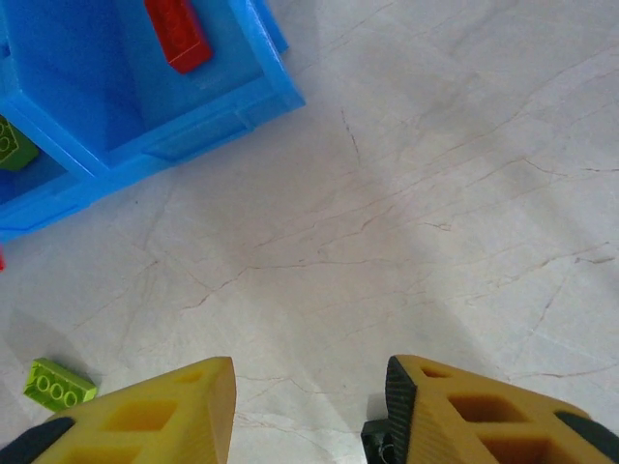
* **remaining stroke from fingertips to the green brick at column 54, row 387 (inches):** 6.3
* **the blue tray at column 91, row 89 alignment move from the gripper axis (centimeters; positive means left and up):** [15.7, 4.6]
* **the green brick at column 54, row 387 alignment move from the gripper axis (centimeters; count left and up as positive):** [21.4, -18.4]
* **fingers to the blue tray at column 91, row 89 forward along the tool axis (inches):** 8.8
